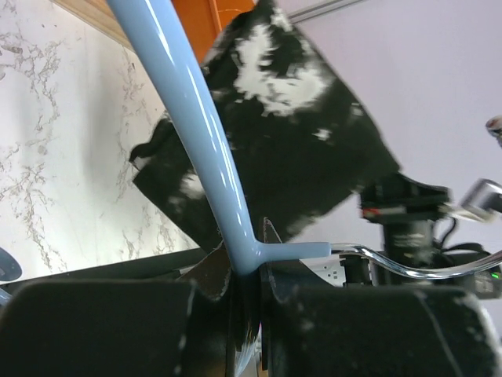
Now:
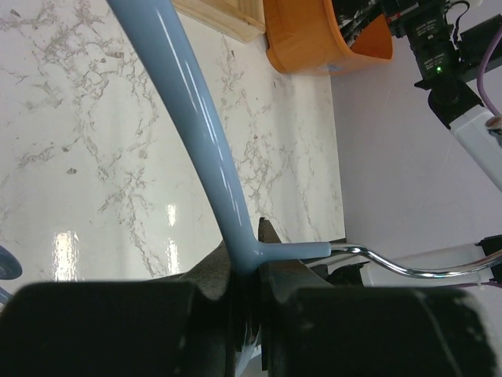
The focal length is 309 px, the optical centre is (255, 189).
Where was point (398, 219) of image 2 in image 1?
hidden
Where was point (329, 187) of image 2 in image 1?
hidden
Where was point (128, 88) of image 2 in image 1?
[26, 84]
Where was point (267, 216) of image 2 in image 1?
[166, 217]
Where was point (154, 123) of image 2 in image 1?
[55, 121]
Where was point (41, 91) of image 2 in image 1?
out of view
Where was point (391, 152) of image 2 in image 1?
hidden
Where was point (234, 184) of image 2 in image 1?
moved
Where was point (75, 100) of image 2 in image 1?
out of view
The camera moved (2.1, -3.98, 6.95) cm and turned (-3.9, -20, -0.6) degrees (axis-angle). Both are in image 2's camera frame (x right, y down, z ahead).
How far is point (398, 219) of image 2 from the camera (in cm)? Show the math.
Same point in image 1: hidden, so can't triangulate
Estimated depth ~ 80.7 cm
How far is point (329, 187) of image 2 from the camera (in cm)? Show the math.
Same point in image 1: hidden, so can't triangulate
Estimated depth ~ 81.1 cm
